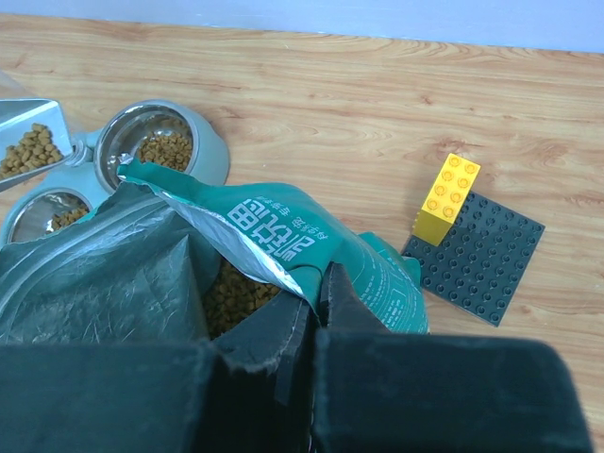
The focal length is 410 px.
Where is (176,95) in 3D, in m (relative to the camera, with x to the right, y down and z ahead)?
(-0.175, -0.183, 0.578)

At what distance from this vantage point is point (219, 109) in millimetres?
561

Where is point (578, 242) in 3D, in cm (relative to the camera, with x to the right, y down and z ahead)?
(31.6, 1.8, 43.6)

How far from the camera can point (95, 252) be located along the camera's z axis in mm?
161

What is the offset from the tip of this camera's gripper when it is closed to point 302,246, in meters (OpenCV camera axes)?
(-0.005, -0.010, -0.013)

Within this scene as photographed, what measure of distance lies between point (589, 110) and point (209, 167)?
0.47 metres

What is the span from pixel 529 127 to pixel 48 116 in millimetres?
506

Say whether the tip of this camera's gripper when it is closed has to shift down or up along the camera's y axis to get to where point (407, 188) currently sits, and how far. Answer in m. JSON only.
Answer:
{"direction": "up", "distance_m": 0.064}

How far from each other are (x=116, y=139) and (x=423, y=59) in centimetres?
40.8

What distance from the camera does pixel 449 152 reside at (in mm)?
488

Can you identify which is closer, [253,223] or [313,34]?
[253,223]

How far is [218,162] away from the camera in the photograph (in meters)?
0.51

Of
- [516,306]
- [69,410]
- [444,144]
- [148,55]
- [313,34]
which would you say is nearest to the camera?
[69,410]

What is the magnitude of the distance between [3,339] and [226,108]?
0.46m

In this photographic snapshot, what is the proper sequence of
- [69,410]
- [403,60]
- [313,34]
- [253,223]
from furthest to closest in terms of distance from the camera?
[313,34], [403,60], [253,223], [69,410]

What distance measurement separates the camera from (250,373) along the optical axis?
1.81 inches

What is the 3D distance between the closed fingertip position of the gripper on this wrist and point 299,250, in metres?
0.02

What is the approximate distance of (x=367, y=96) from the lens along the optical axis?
0.53 metres

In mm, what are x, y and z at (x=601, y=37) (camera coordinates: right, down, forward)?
(363, -230, 458)

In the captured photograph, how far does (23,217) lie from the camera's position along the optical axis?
51.9cm

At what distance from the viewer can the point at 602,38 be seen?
0.46 meters

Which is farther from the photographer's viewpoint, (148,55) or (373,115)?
(148,55)

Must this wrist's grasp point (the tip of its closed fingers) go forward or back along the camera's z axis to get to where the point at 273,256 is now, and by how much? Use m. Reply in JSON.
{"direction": "back", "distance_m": 0.020}

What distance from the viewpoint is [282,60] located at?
0.56 metres

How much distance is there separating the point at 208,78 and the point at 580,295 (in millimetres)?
545

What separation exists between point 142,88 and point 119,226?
0.50 meters

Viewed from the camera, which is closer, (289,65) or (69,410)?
(69,410)
